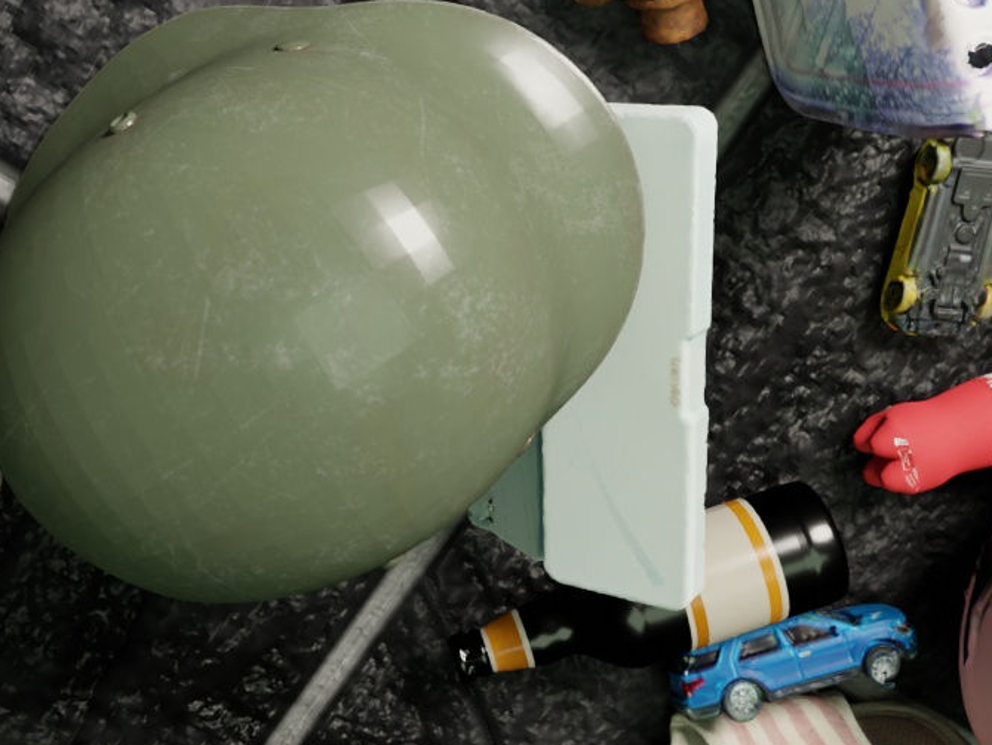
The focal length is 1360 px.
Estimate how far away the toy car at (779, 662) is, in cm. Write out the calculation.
Endpoints: (671, 694), (914, 632)
Real size: about 12.1 cm
Apparent size = sqrt((914 - 671)^2 + (694 - 632)^2) = 251 px
Distance = focal length * real size / apparent size = 1360 * 12.1 / 251 = 65.6 cm
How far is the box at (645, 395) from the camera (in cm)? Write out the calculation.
Endpoints: (613, 104), (597, 593)
Real size: about 19.6 cm
Apparent size = sqrt((613 - 597)^2 + (593 - 104)^2) = 489 px
Distance = focal length * real size / apparent size = 1360 * 19.6 / 489 = 54.5 cm
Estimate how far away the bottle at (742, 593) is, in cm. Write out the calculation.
Endpoints: (457, 669), (841, 535)
Real size: about 18.8 cm
Apparent size = sqrt((841 - 457)^2 + (669 - 535)^2) = 407 px
Distance = focal length * real size / apparent size = 1360 * 18.8 / 407 = 62.8 cm
